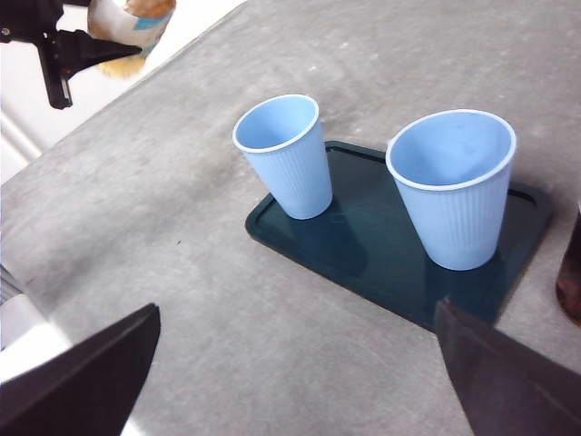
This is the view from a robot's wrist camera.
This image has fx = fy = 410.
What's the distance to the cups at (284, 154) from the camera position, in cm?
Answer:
Its depth is about 35.7 centimetres.
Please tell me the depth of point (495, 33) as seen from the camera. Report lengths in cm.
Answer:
Roughly 55.5 centimetres from the viewpoint.
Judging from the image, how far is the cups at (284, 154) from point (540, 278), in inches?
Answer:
Somewhere around 8.9 inches.
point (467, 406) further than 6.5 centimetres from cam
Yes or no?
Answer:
yes
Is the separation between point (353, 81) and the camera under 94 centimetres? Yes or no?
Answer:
yes
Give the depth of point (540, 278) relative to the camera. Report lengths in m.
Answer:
Maybe 0.316 metres.
